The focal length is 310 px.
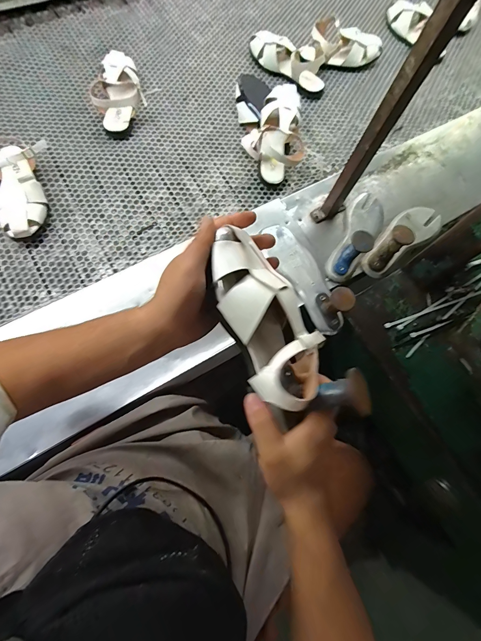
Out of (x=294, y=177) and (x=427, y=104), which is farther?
(x=427, y=104)

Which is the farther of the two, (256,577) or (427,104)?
(427,104)

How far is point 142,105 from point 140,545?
91.6 cm

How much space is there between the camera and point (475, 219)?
1.614 feet

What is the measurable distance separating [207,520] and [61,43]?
124.0cm

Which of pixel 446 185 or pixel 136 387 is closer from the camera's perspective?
pixel 136 387

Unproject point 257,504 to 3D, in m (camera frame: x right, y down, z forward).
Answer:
(0.029, 0.317, 0.529)

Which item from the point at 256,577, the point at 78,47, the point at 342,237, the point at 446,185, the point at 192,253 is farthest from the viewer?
the point at 78,47

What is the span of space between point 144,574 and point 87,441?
314mm

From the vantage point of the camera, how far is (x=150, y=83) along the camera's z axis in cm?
83.8

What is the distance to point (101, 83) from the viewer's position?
762 millimetres

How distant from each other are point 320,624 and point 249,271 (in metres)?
0.351

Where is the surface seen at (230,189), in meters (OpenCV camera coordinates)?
(-0.024, -0.319, 0.746)

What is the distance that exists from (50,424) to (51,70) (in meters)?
0.932

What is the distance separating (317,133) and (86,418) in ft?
2.867

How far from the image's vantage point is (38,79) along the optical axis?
821mm

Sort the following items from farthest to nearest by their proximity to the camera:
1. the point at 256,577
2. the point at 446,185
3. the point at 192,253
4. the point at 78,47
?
1. the point at 78,47
2. the point at 446,185
3. the point at 256,577
4. the point at 192,253

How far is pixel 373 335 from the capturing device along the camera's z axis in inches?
24.81

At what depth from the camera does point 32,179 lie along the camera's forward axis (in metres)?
0.692

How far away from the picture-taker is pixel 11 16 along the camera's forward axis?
2.852ft

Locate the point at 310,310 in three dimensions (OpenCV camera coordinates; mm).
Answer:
(144, -21, 635)

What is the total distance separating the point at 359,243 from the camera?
590mm

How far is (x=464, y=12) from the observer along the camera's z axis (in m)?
0.368
